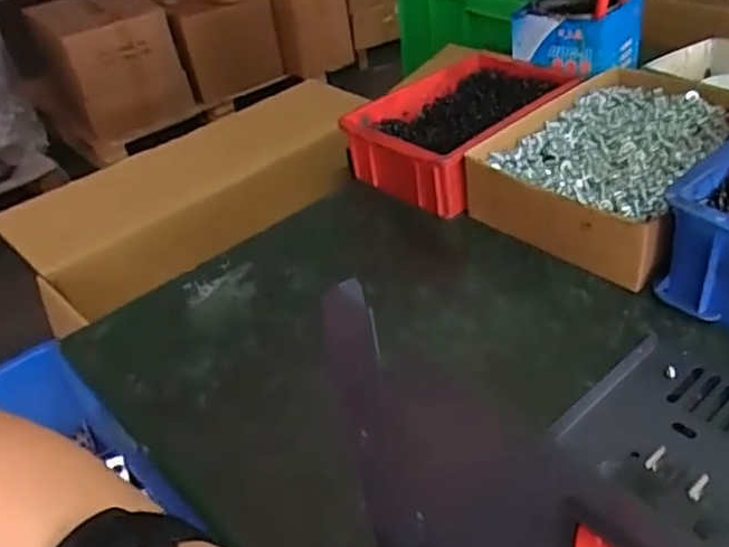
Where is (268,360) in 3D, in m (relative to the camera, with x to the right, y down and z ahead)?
(-0.064, 0.059, 0.462)

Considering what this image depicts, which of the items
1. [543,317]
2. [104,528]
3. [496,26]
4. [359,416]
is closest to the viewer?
[104,528]

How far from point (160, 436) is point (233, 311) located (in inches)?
4.64

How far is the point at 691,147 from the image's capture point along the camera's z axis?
0.521m

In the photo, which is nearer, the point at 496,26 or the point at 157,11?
the point at 496,26

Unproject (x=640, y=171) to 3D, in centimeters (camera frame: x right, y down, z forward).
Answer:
(21.3, -7.9, 51.0)

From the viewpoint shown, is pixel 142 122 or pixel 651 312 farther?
pixel 142 122

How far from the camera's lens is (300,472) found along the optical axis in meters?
0.380

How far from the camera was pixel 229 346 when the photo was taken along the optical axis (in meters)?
0.475

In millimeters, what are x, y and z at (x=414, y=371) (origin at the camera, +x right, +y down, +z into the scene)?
(32, 62, 423)

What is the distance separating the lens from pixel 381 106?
62.7 centimetres

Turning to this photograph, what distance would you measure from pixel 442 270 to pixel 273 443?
188 millimetres

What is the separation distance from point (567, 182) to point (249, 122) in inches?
25.71

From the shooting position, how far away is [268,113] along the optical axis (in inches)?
41.23

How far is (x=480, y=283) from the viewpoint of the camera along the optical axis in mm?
491

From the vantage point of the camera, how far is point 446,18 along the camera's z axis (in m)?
1.225

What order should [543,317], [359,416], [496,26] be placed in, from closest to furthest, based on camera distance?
[359,416], [543,317], [496,26]

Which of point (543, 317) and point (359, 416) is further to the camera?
point (543, 317)

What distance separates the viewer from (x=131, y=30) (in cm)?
246.3

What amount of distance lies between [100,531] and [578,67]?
562 mm

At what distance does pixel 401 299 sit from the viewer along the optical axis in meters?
0.486

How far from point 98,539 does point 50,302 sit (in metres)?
0.627

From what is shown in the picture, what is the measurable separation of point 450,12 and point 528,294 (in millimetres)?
877
